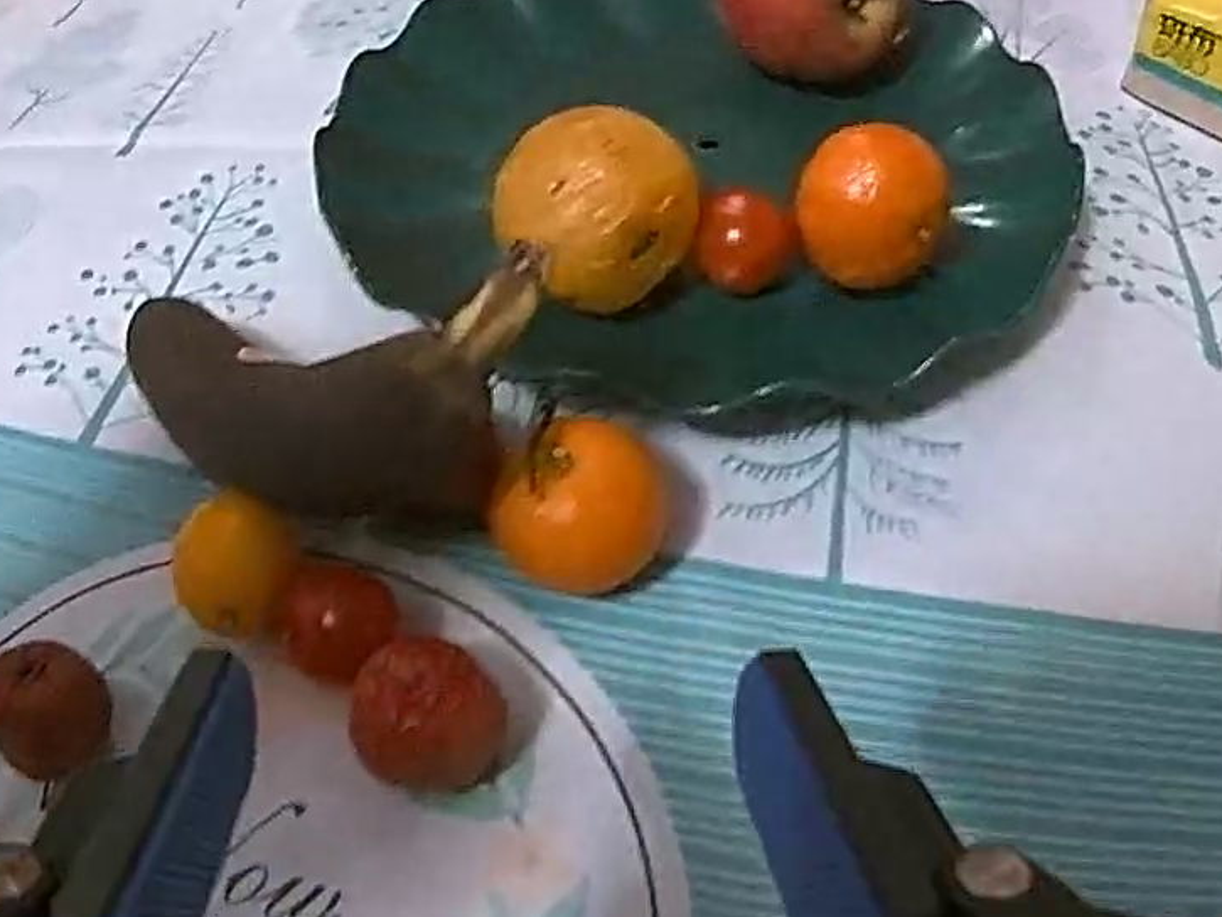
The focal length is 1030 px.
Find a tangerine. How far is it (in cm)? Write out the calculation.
Location: (578, 503)
Edges: (502, 476), (671, 537)
Size in pixels = √((671 - 502)² + (537 - 476)²) = 180 px
True size ≈ 4.0 cm
Distance = focal length × true size / size in pixels = 1030 × 4.0 / 180 = 22.9 cm
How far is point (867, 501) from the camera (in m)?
0.242
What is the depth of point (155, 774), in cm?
9.2
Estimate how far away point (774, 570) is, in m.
0.234
